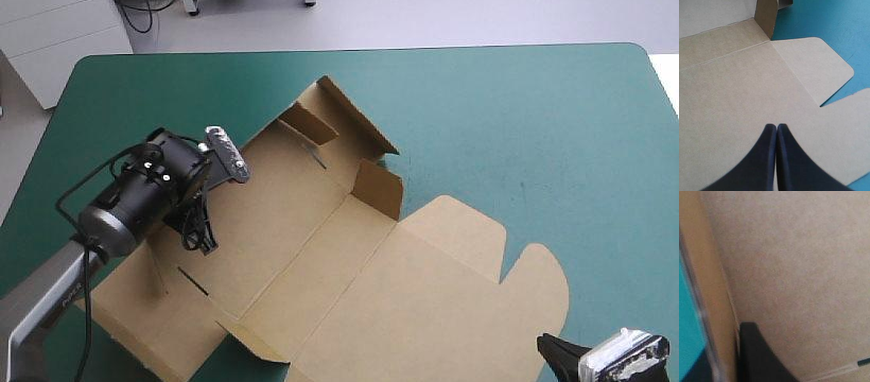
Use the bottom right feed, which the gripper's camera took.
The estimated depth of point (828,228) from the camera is 21.7 centimetres.
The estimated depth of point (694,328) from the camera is 31.1 centimetres.
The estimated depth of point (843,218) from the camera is 21.1 centimetres.
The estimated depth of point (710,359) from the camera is 9.0 centimetres.
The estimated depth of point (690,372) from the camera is 8.4 centimetres.
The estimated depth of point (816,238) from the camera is 22.3 centimetres.
